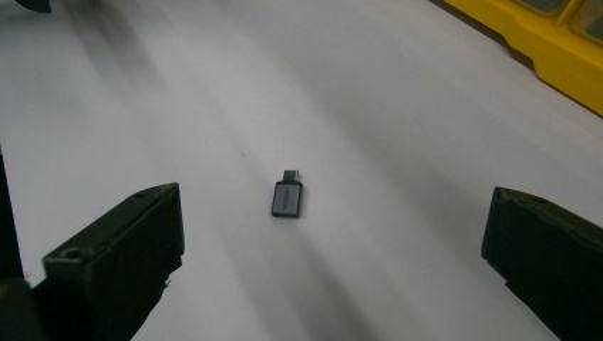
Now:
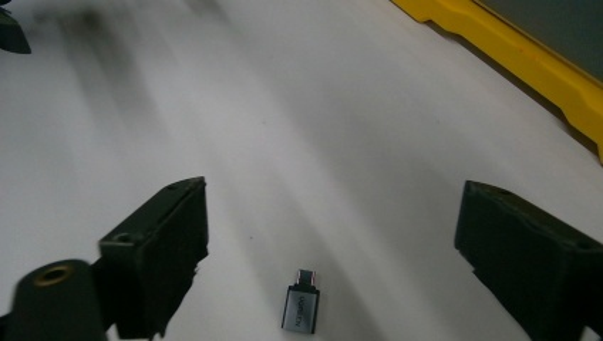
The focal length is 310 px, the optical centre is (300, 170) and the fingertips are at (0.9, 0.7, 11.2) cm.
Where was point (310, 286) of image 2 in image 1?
[294, 180]
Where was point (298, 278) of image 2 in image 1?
[282, 177]
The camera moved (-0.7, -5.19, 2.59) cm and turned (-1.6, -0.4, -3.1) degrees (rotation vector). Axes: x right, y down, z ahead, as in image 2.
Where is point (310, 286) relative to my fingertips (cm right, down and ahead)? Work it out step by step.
In image 1: (294, 180)
Lens distortion: small
With the camera's turn undone = (294, 180) rotated by (1.6, 0.4, 3.1) degrees = (296, 171)
Parallax in y = 171 - 286 = -115 px
Pixels from centre = 171 - 170 = 1 px
Depth = (focal length * move down - pixels from centre * move ahead) / parallax = (310 * (-5.19) - 1 * 2.59) / (-115) = (-1608.9 - 2.59) / (-115) = -1611.49 / (-115) = 14.0 cm
Right of the camera = (x - centre x) * depth / focal length = (310 - 300) * 14.0 / 310 = 0.5 cm
Down from the camera = (y - centre y) * depth / focal length = (286 - 170) * 14.0 / 310 = 5.2 cm
From the fingertips = (right, down, depth) - fingertips = (0.5, 5.2, 14.0) - (0.9, 0.7, 11.2) = (-0.4, 4.5, 2.8) cm
Between the fingers? no
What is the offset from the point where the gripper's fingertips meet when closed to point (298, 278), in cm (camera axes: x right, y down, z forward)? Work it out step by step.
In image 1: (282, 177)
Lens distortion: small
With the camera's turn undone = (282, 177) rotated by (1.6, 0.4, 3.1) degrees = (284, 167)
Parallax in y = 167 - 278 = -111 px
Pixels from centre = 167 - 170 = -3 px
Depth = (focal length * move down - pixels from centre * move ahead) / parallax = (310 * (-5.19) - (-3) * 2.59) / (-111) = (-1608.9 - (-7.77)) / (-111) = -1601.13 / (-111) = 14.4 cm
Right of the camera = (x - centre x) * depth / focal length = (298 - 300) * 14.4 / 310 = -0.1 cm
Down from the camera = (y - centre y) * depth / focal length = (278 - 170) * 14.4 / 310 = 5.0 cm
From the fingertips = (right, down, depth) - fingertips = (-0.1, 5.0, 14.4) - (0.9, 0.7, 11.2) = (-1.0, 4.3, 3.2) cm
Between the fingers? no
